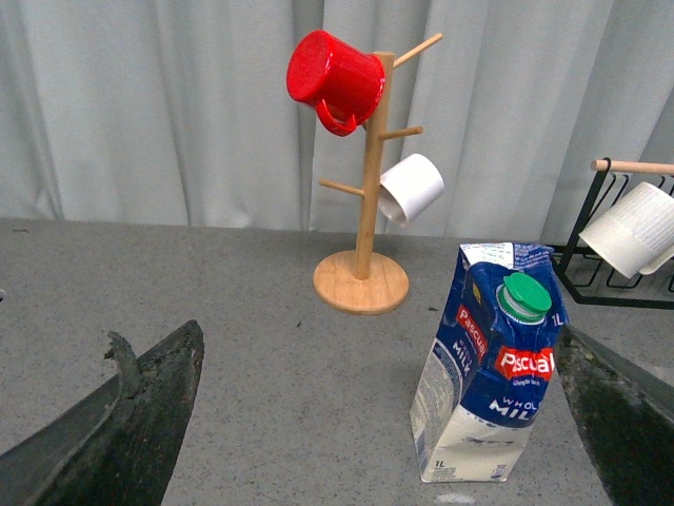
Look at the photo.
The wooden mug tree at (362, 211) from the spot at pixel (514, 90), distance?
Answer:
0.282 m.
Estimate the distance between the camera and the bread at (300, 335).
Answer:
I can't see the bread here.
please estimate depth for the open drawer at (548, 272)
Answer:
I don't see the open drawer anywhere in the frame.
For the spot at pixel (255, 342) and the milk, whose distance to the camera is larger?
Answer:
The spot at pixel (255, 342).
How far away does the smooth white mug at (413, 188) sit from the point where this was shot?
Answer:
0.496 m.
